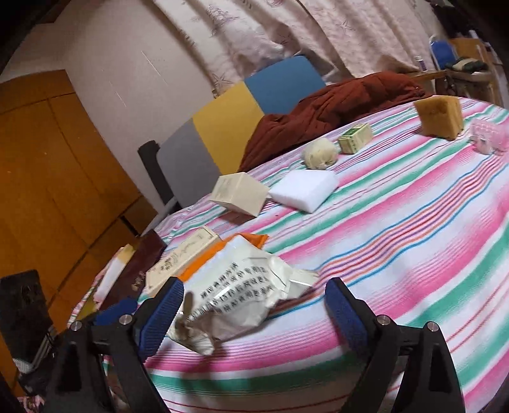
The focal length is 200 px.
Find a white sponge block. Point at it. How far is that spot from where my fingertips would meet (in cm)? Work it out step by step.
Where the fingertips would meet: pixel (255, 277), depth ≈ 12.9 cm
White sponge block: pixel (303, 190), depth ≈ 23.3 cm
Forward = object depth - fingertip depth = 23.3 - 12.9 = 10.4 cm
Right of the fingertips ≈ 5.9 cm
Down from the fingertips ≈ -7.7 cm
Total distance = sqrt(forward^2 + right^2 + down^2) = sqrt(10.4^2 + 5.9^2 + (-7.7)^2) = 14.2 cm
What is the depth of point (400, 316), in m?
0.08
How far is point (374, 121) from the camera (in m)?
0.34
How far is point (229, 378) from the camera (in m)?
0.11
